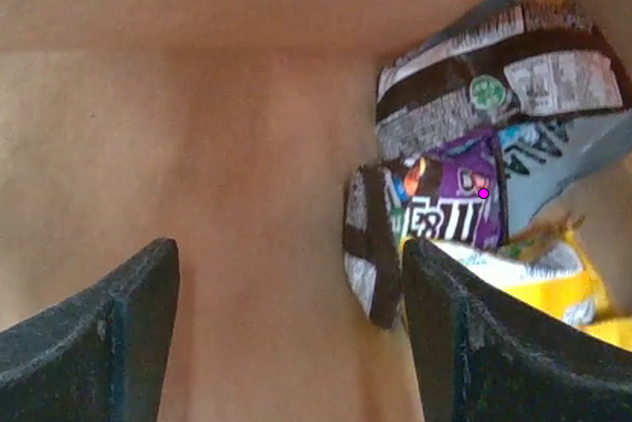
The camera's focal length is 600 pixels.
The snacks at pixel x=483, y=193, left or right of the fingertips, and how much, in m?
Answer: 0.087 meters right.
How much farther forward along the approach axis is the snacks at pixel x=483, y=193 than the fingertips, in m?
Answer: 0.087 meters.
